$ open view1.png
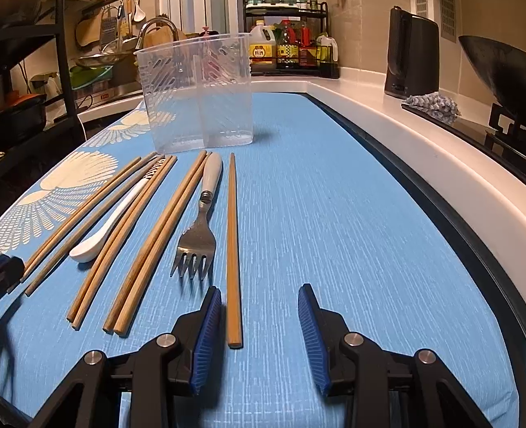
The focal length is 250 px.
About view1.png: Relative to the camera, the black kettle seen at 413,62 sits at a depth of 44.7 centimeters.
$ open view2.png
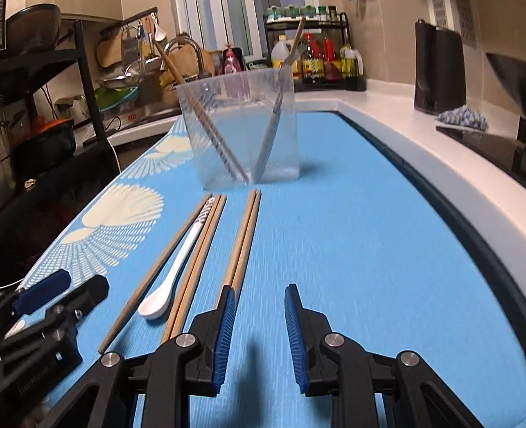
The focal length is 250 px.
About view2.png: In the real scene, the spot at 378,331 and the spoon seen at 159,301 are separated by 16.0 centimeters, point to point.
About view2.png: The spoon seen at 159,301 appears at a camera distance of 17.3 centimeters.
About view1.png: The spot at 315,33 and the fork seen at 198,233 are 129.2 centimeters apart.
